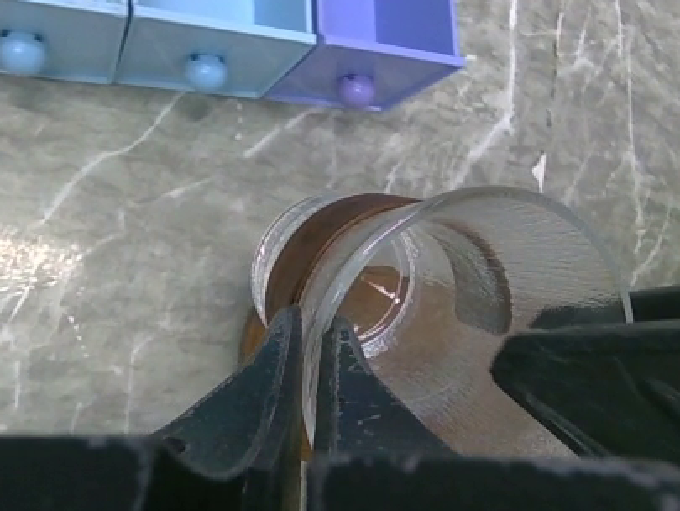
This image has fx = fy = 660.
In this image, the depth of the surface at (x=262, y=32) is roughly 26.7 centimeters.
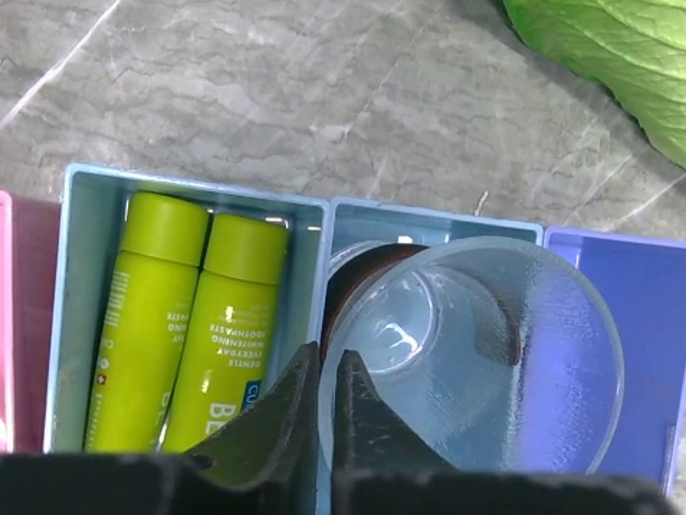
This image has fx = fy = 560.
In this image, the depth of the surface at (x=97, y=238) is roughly 18.6 centimeters.
